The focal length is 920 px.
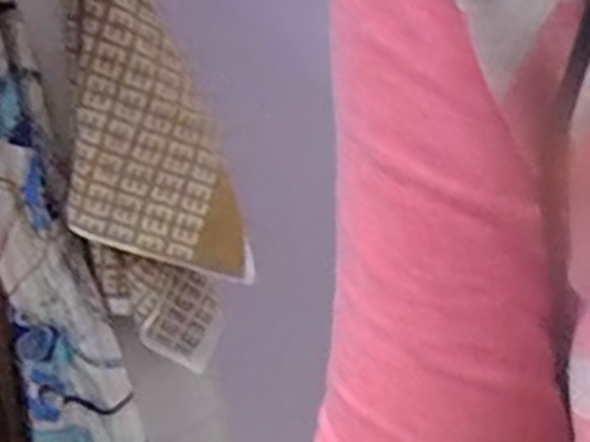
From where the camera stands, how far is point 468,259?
0.27m

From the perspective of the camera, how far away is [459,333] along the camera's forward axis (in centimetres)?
28.0

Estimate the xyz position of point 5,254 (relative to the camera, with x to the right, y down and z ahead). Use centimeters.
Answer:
(-31.1, 3.6, 98.8)

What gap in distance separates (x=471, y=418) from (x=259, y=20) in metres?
0.89

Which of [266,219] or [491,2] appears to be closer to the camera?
[491,2]

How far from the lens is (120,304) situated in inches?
40.86

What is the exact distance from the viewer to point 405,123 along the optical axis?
0.26 metres

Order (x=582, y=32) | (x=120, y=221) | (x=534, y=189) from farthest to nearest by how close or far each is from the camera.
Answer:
(x=120, y=221) > (x=534, y=189) > (x=582, y=32)

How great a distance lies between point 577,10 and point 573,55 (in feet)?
0.04

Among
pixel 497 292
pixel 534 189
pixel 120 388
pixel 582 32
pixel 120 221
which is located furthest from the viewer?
pixel 120 388

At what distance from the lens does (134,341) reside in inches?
41.36

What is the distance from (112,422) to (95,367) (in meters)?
0.08

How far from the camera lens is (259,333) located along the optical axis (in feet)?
3.98

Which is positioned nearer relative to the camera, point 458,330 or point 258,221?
point 458,330

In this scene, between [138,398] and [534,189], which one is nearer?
[534,189]

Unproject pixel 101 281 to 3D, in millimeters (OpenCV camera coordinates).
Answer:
(-218, 68, 1037)

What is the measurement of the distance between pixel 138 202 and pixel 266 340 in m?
0.34

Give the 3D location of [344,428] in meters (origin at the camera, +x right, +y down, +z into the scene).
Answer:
(0.018, 0.074, 0.330)

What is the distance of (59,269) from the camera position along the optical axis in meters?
1.01

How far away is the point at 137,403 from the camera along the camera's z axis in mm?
1086

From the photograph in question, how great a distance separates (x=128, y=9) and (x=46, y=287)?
32.1 centimetres

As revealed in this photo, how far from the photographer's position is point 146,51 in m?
0.95

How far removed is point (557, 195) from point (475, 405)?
8.4 centimetres
